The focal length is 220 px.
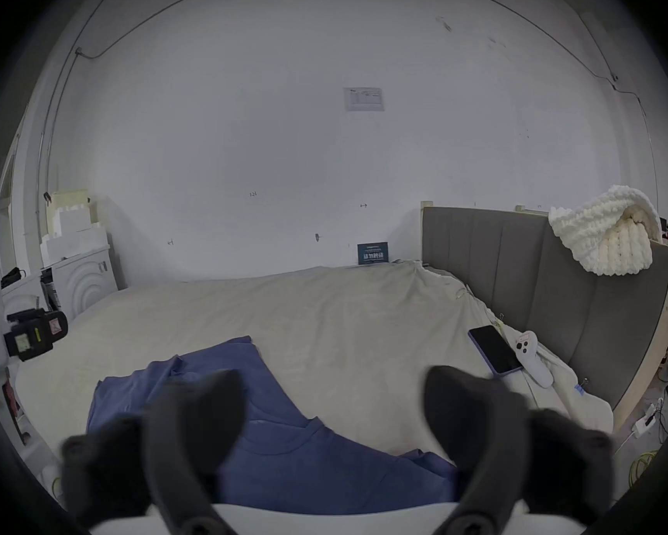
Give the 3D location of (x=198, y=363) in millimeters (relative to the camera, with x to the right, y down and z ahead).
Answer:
(-334, 235, 444)

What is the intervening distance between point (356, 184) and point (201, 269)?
1.07 m

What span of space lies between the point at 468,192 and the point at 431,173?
28.2 centimetres

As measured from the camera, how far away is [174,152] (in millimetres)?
1034

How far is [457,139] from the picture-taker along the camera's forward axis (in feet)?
3.50

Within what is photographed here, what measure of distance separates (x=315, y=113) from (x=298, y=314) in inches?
41.52

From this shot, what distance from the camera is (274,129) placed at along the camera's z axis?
1043 millimetres

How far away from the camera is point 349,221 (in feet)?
3.93

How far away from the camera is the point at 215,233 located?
3.897 feet

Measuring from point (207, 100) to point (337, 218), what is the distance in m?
1.14

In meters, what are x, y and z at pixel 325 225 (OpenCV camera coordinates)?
(-0.047, -0.234, 1.197)

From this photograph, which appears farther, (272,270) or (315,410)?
(272,270)

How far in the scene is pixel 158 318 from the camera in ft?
2.24

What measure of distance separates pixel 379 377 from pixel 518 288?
41.5cm

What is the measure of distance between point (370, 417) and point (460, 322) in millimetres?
362

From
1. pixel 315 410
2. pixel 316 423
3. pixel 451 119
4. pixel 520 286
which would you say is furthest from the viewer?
pixel 451 119

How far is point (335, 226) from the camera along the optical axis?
1201mm

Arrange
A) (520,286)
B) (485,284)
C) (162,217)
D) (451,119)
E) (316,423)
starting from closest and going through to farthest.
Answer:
1. (316,423)
2. (520,286)
3. (485,284)
4. (451,119)
5. (162,217)

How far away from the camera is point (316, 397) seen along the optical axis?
370 mm

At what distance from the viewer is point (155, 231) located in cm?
116.3

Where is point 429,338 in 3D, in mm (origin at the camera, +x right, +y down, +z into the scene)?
(234, 174, 488)

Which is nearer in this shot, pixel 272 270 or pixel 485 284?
pixel 485 284

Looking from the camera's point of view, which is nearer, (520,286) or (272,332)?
(520,286)
